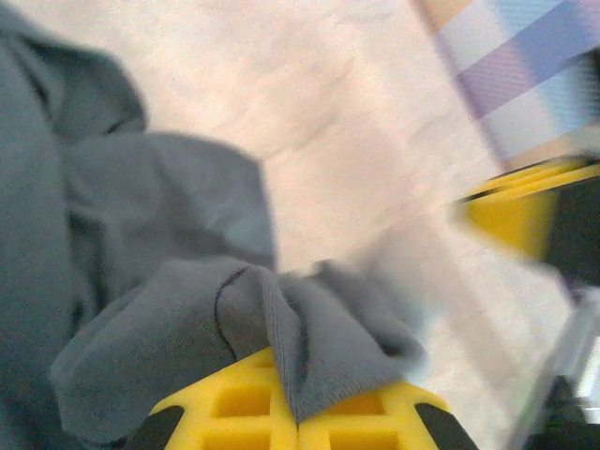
Question: Depth estimate for pixel column 263, row 381, please.
Answer: ~0.072 meters.

Question: How far away does pixel column 86, row 106 sit from the point where this was shot?
Answer: ~0.232 meters.

Question: Give me the depth of pixel column 248, row 332.
Answer: ~0.099 meters.

Question: Range to pixel column 584, row 277?
Answer: ~0.178 meters.

Question: Estimate, in the real 3D scene, the distance from pixel column 49, row 127 to pixel column 584, row 277.
Answer: ~0.273 meters.

Question: What's the additional depth of pixel column 548, row 287 compared with pixel column 49, row 127?
Answer: ~0.361 meters.

Question: Does pixel column 32, row 349 fall at a range of less than 0.07 meters from the camera?
Answer: Nope.

